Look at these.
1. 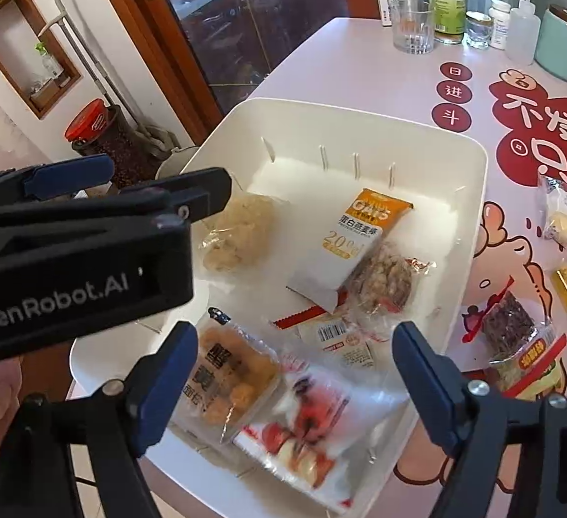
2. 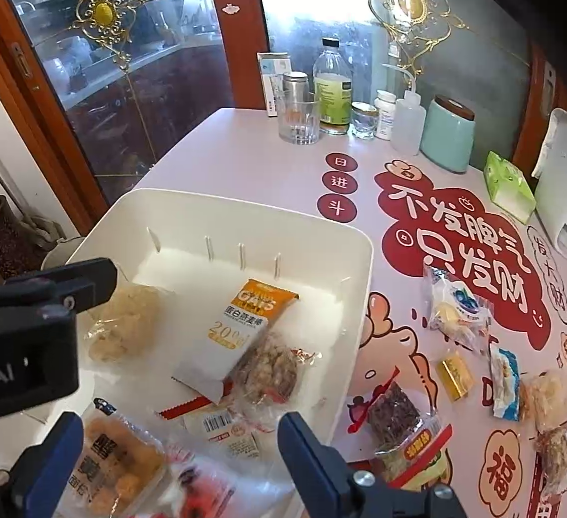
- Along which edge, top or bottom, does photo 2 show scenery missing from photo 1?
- top
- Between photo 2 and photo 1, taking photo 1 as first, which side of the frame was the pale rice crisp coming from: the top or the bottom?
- the top
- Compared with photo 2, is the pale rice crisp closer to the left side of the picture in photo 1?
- no
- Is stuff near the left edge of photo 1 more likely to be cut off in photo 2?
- yes
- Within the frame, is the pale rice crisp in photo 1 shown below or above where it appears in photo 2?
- above
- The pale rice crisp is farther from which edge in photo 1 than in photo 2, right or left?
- left
